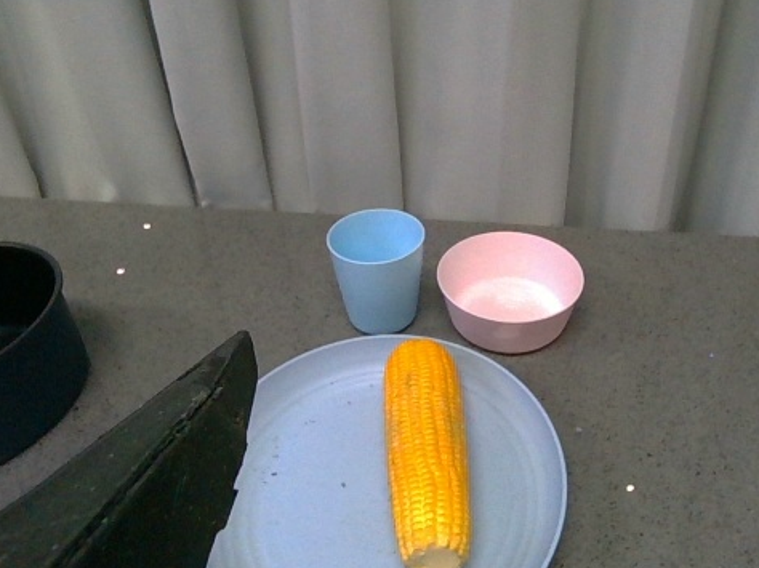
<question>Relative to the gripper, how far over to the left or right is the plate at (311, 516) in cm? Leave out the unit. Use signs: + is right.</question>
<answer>-9.4</answer>
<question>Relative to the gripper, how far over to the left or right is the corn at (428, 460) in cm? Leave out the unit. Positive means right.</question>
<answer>-2.3</answer>
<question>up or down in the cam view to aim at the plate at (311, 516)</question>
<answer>down</answer>
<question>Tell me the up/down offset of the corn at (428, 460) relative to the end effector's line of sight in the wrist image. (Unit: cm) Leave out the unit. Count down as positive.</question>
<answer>+24.1</answer>
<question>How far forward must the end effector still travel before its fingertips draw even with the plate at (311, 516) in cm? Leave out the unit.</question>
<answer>16.2</answer>
